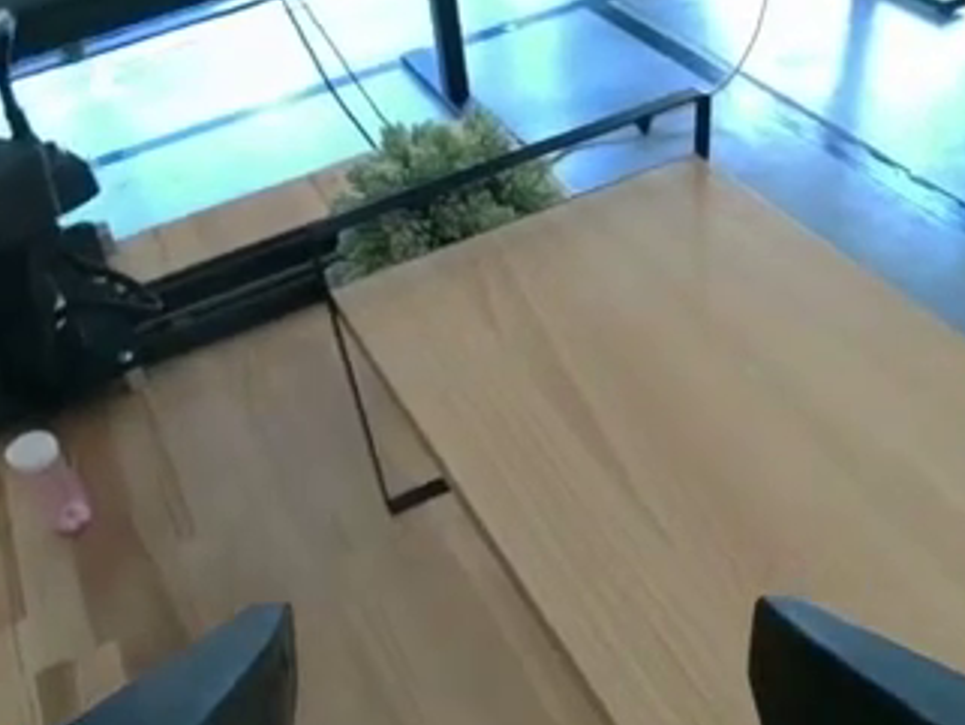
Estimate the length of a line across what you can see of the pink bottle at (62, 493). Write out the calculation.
True size ≈ 6.2 cm
Edge pixels: (22, 437), (85, 525)
Size in the image = √((85 - 22)² + (525 - 437)²) = 108 px
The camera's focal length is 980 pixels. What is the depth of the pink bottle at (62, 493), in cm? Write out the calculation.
Depth = focal length × true size / size in the image = 980 × 6.2 / 108 = 56.3 cm
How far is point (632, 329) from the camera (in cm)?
39.0
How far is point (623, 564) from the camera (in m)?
0.312
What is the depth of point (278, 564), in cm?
52.6
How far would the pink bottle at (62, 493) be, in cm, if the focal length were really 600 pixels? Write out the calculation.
Depth = focal length × true size / size in the image = 600 × 6.2 / 108 = 34.4 cm
